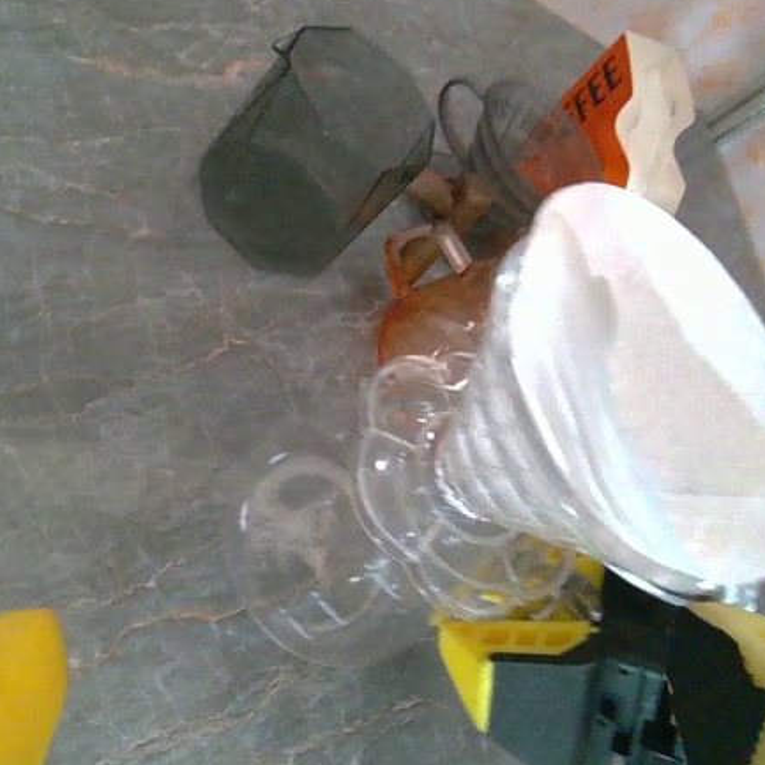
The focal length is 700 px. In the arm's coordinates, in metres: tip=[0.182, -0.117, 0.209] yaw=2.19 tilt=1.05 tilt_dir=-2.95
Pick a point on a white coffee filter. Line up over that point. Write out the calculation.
White coffee filter: pixel (665, 386)
Going straight down, the gripper lands at: (32, 693)
Error right in the picture ≈ 0.096 m
Error up in the picture ≈ 0.067 m
Picture right, in the arm's axes = (cos(yaw), sin(yaw)) = (cos(2.19), sin(2.19)) = (-0.580, 0.814)
Picture up, in the arm's axes = (-sin(yaw), cos(yaw)) = (-0.814, -0.580)
Move = error right × picture right + error up × picture up = 0.096 × (-0.580, 0.814) + 0.067 × (-0.814, -0.580) = (-0.110, 0.039) m
New position = tip + move = (0.182, -0.117) + (-0.110, 0.039) = (0.072, -0.078) m
Length of the move = √((-0.110)² + 0.039²) = 0.117 m
Already lined up (within 0.02 m)? 0.117 ≥ 0.02, so no
